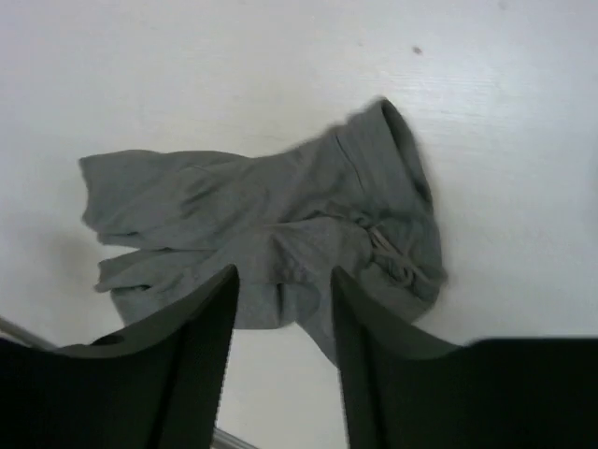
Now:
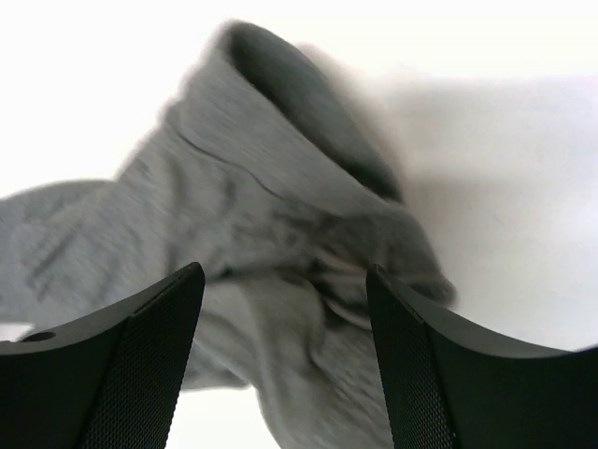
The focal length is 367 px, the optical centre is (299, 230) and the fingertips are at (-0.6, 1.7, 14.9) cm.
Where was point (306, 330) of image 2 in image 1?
[360, 255]
